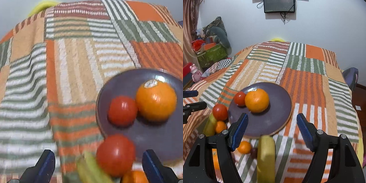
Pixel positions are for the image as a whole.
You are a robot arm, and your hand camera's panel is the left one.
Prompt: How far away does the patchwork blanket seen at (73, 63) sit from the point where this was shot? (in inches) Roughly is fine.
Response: 13 inches

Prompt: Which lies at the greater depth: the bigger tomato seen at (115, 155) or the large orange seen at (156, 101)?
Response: The large orange

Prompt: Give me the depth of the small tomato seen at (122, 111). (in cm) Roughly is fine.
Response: 22 centimeters

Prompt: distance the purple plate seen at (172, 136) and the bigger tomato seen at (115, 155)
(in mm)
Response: 119 millimeters

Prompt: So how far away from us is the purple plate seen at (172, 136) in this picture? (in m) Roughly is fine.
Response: 0.23 meters

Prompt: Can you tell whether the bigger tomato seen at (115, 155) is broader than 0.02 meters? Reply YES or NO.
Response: YES

